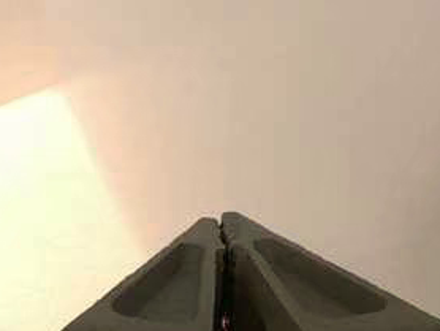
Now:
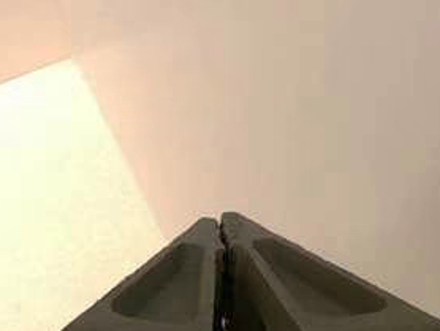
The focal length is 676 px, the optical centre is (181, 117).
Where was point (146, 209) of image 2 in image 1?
[134, 235]
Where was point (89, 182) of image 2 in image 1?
[76, 203]
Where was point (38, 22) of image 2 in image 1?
[25, 48]
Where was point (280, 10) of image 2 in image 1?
[251, 40]
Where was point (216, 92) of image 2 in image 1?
[195, 116]
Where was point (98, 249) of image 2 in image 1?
[86, 268]
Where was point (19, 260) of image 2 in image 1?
[9, 280]
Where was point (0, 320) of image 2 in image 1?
out of view
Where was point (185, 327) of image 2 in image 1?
on the gripper
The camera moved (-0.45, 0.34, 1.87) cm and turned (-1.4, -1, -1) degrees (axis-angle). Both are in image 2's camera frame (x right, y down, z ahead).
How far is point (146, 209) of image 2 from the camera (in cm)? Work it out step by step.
Same point in image 1: (134, 235)
Lens distortion: small
Corrected for the turn = (134, 235) rotated by (1.4, 1, 1) degrees = (144, 217)
Parallax in y = 217 - 209 = 8 px, too small to triangulate
Depth ≈ 58.9 cm
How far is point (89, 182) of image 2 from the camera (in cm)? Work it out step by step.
Same point in image 1: (76, 203)
Lens distortion: small
Corrected for the turn = (76, 203) rotated by (1.4, 1, 1) degrees = (87, 184)
Parallax in x = 87 - 89 = -2 px, too small to triangulate
Depth ≈ 60.0 cm
